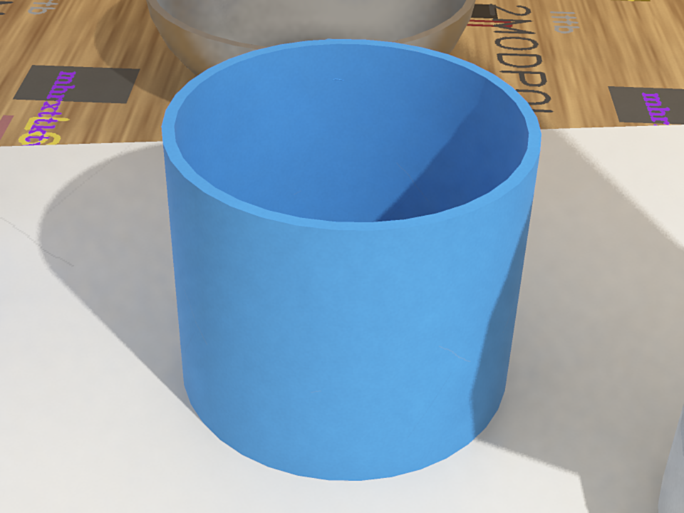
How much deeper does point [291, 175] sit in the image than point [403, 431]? Approximately 2.1 inches
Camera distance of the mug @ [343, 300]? Approximately 9.6 inches
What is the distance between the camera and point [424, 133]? Approximately 12.4 inches
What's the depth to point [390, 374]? Approximately 10.2 inches
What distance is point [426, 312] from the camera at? Approximately 9.9 inches
